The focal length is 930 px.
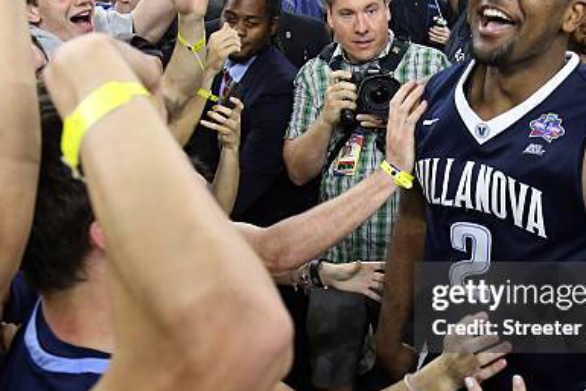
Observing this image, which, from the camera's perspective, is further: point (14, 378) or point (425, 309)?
point (425, 309)

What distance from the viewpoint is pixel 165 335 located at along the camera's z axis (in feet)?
3.08

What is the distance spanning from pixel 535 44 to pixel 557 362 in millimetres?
844

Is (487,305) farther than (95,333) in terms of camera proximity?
Yes

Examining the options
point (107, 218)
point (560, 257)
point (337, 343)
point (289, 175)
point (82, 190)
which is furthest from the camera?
point (289, 175)

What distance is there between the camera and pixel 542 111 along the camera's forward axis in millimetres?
2400

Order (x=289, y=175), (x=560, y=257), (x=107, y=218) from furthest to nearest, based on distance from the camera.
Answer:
(x=289, y=175), (x=560, y=257), (x=107, y=218)

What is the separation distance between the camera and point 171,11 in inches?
166

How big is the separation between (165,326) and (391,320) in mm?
1931

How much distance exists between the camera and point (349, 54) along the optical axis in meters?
3.98

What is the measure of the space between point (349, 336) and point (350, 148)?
83 cm

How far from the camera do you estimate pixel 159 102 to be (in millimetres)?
1222

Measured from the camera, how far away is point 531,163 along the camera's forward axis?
7.73ft

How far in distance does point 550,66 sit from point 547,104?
0.14 meters

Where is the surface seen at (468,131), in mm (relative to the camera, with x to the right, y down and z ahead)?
(477, -174, 2522)

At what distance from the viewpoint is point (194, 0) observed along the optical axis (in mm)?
3324

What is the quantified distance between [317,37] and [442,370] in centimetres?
361

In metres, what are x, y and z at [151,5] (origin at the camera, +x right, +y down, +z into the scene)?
(-0.63, -0.84, 4.16)

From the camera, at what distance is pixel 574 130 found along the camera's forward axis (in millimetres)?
2325

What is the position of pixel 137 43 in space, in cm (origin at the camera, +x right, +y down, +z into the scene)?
(-70, -69, 423)

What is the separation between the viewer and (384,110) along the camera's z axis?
3404 millimetres

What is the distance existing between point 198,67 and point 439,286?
1353mm
